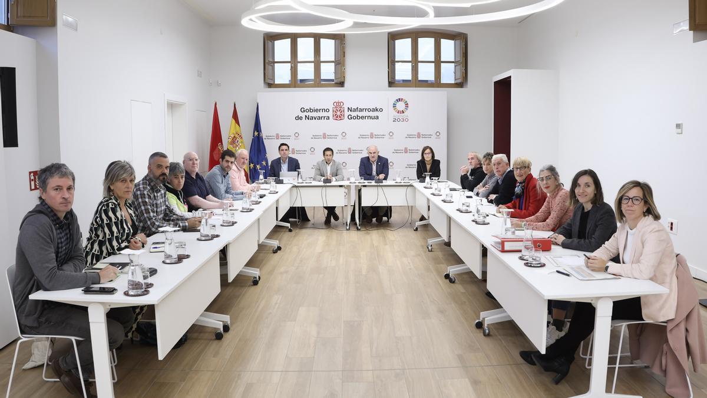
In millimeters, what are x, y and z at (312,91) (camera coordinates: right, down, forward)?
(-822, -2154, 10781)

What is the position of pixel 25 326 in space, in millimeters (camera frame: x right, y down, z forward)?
(-1751, 682, 2861)

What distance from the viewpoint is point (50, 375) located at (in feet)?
10.9

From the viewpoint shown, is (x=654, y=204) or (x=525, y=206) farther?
(x=525, y=206)

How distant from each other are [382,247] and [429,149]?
231 centimetres

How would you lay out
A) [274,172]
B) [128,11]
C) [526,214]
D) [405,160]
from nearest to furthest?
1. [526,214]
2. [128,11]
3. [274,172]
4. [405,160]

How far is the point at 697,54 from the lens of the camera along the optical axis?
17.7 feet

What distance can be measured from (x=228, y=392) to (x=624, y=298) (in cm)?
223

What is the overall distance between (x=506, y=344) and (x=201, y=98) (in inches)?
319

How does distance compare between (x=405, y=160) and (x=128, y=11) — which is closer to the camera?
(x=128, y=11)

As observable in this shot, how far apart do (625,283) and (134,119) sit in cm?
604

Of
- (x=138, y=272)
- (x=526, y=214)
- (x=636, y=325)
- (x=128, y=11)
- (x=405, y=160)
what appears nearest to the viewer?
(x=138, y=272)

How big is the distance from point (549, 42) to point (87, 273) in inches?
345

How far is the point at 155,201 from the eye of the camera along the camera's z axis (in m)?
4.47

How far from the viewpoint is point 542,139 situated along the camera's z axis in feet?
30.2

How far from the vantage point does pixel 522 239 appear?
358cm

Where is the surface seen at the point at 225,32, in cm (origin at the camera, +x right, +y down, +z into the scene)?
(-259, -336, 1085)

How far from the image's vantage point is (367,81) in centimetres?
1088

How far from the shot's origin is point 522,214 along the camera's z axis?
5266mm

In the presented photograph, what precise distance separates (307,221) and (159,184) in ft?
15.0

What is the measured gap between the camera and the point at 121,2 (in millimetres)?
6508

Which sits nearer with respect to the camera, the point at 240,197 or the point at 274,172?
the point at 240,197

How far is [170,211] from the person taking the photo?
186 inches
